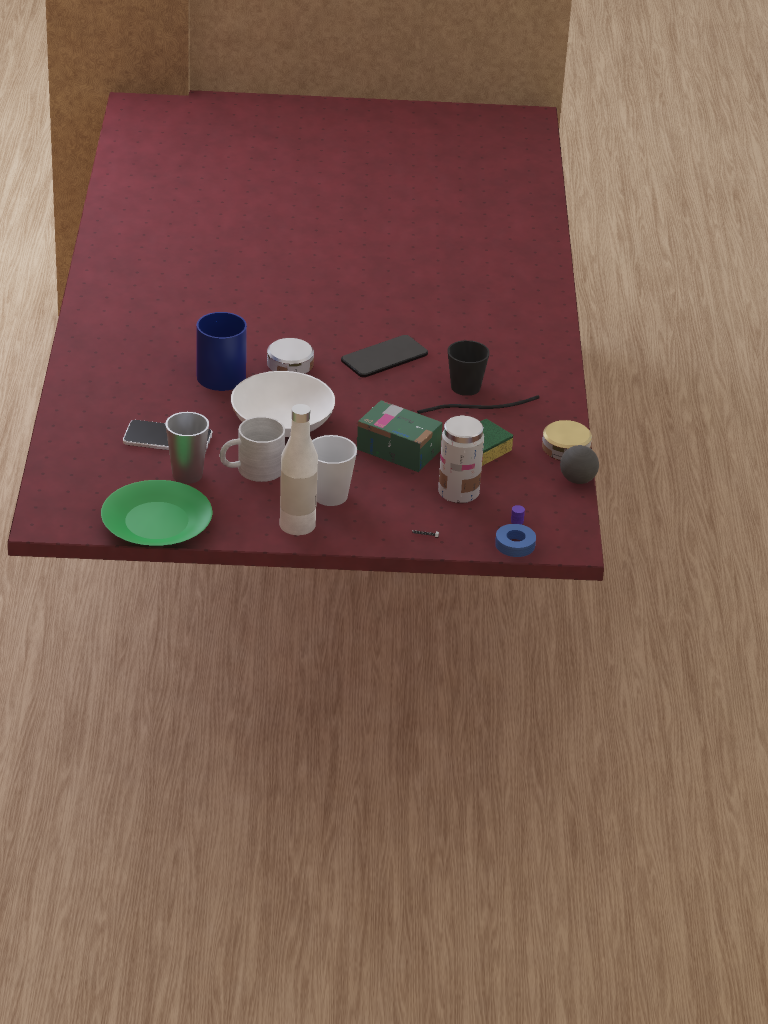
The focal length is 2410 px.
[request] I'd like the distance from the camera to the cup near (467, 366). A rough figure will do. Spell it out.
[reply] Four hundred thirty centimetres
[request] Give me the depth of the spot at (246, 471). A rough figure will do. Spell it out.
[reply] Four hundred ten centimetres
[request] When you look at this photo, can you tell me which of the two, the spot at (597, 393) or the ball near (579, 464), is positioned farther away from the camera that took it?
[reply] The spot at (597, 393)
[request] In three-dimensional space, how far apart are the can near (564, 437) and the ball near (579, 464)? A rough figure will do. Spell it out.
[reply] Eleven centimetres
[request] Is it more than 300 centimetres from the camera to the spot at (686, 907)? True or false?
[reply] True
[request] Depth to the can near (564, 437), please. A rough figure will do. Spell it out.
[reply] Four hundred nineteen centimetres
